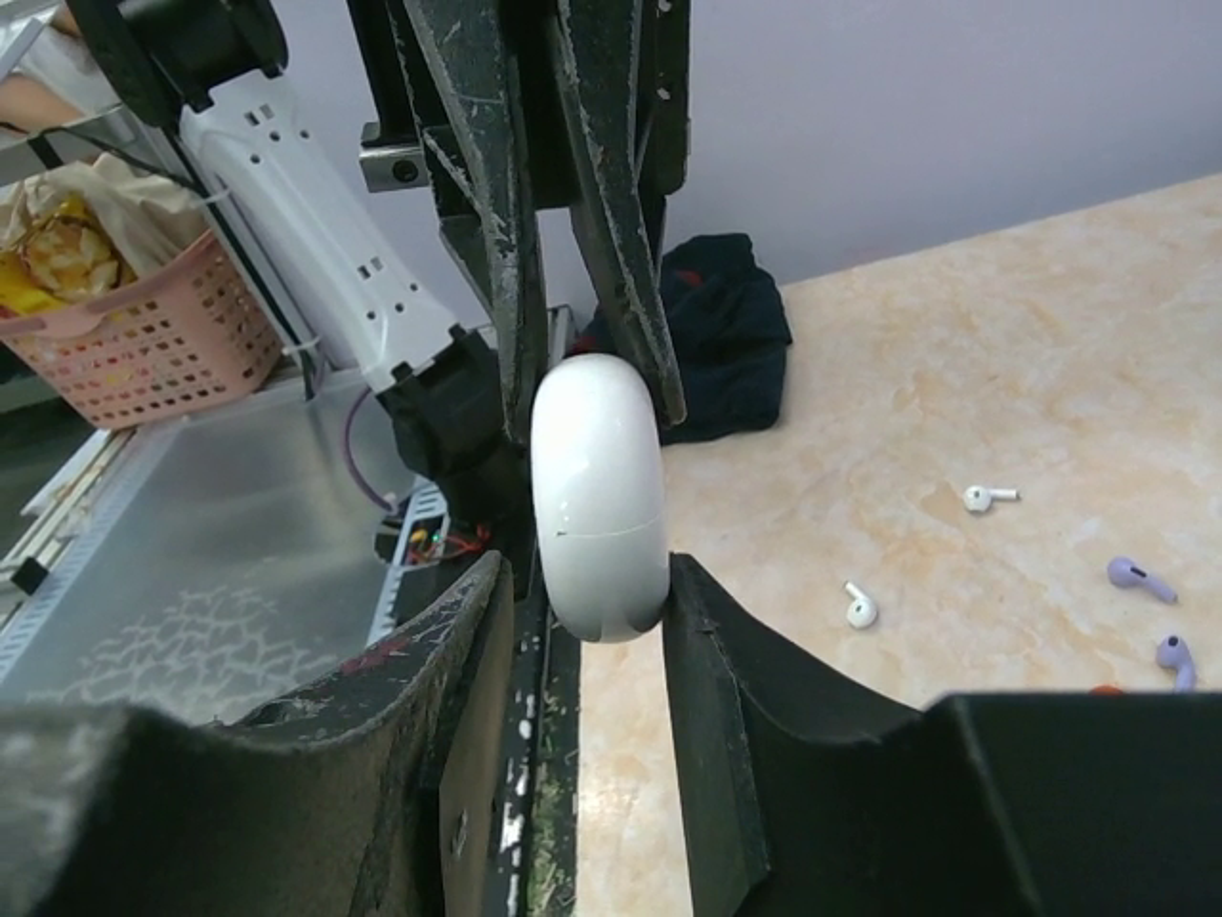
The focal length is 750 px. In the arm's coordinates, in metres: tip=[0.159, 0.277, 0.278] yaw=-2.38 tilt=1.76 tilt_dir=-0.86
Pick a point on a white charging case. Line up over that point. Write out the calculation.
White charging case: at (596, 453)
Going straight down, the gripper lands at: (592, 566)
Offset right in the picture ≈ 0.012 m
Offset up in the picture ≈ -0.018 m (as if seen from straight overhead; perspective puts the point's pixel above the landing spot)
Picture right, in the arm's axes = (cos(yaw), sin(yaw)) = (cos(-2.38), sin(-2.38)) = (-0.724, -0.690)
Picture up, in the arm's axes = (-sin(yaw), cos(yaw)) = (0.690, -0.724)
Move = offset right × picture right + offset up × picture up = 0.012 × (-0.724, -0.690) + (-0.018) × (0.690, -0.724) = (-0.021, 0.005) m
New position = tip + move = (0.159, 0.277) + (-0.021, 0.005) = (0.138, 0.282) m
Length of the move = √((-0.021)² + 0.005²) = 0.022 m
Lined up to begin with (within 0.02 m)? 0.022 ≥ 0.02, so no
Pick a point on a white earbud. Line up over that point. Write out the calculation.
White earbud: at (863, 612)
Going straight down, the gripper lands at: (592, 566)
Offset right in the picture ≈ 0.091 m
Offset up in the picture ≈ 0.175 m (as if seen from straight overhead; perspective puts the point's pixel below the landing spot)
Picture right, in the arm's axes = (cos(yaw), sin(yaw)) = (cos(-2.38), sin(-2.38)) = (-0.724, -0.690)
Picture up, in the arm's axes = (-sin(yaw), cos(yaw)) = (0.690, -0.724)
Move = offset right × picture right + offset up × picture up = 0.091 × (-0.724, -0.690) + 0.175 × (0.690, -0.724) = (0.055, -0.189) m
New position = tip + move = (0.159, 0.277) + (0.055, -0.189) = (0.214, 0.088) m
Length of the move = √(0.055² + (-0.189)²) = 0.197 m
Lined up to begin with (within 0.02 m)? 0.197 ≥ 0.02, so no
